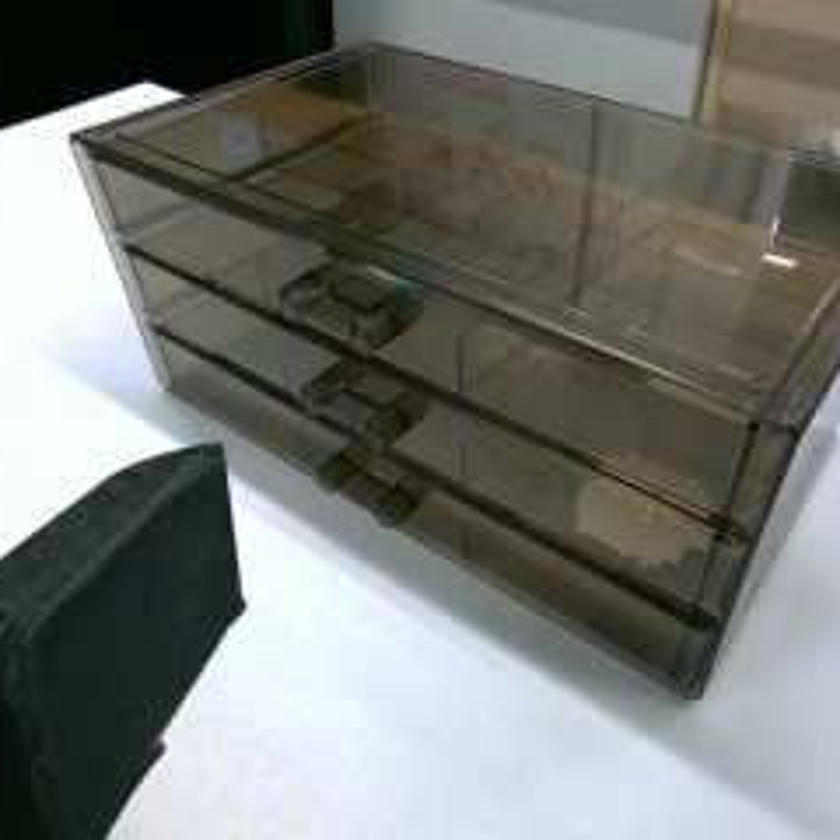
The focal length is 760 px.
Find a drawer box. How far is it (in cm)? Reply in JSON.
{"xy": [509, 292], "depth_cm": 17.3}
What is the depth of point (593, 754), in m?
0.20
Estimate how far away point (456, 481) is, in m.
0.22
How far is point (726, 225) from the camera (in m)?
0.24
